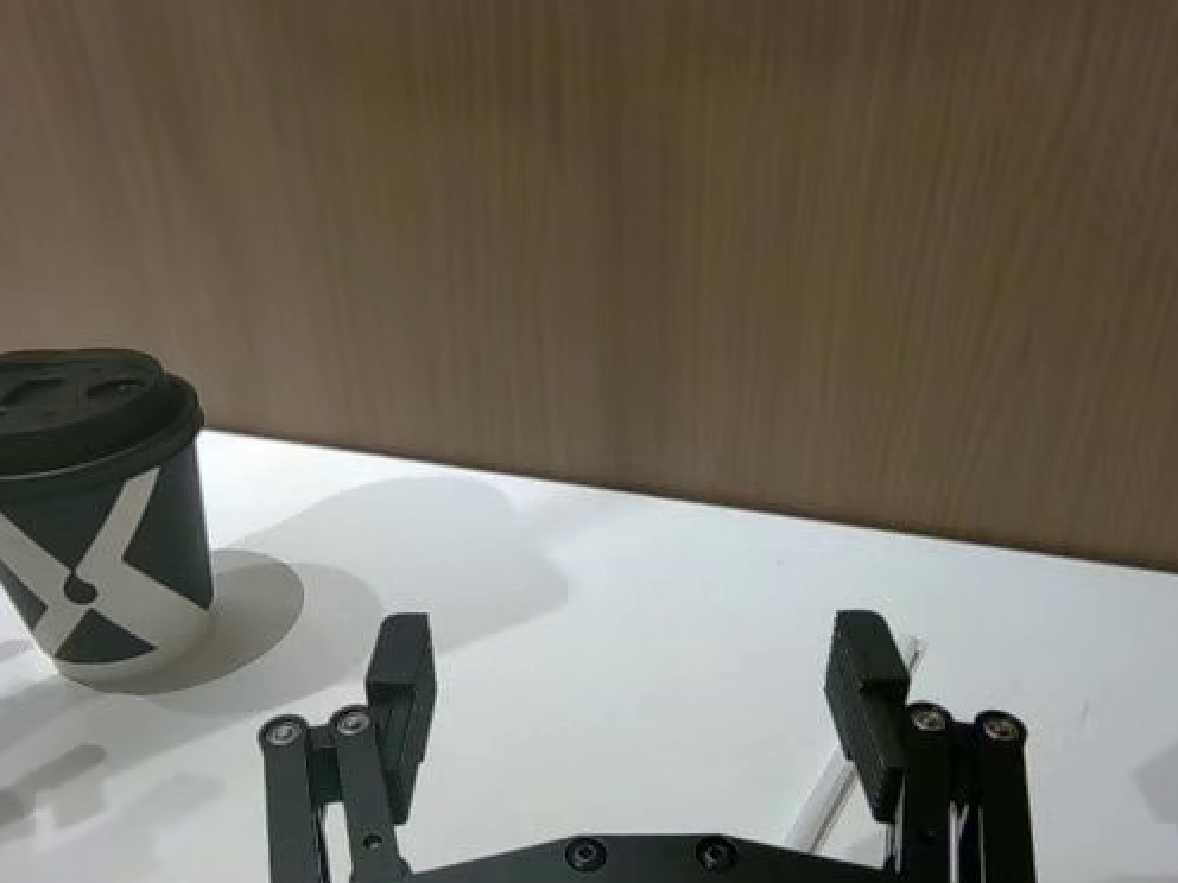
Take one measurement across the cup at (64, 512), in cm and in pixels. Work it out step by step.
Real span: about 12.1 cm
Opposite edges: (53, 352), (76, 681)
Span in the image = sqrt((76 - 53)^2 + (681 - 352)^2) = 330 px
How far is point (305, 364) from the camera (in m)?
0.48
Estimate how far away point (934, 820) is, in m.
0.14
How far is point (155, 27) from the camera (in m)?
0.42
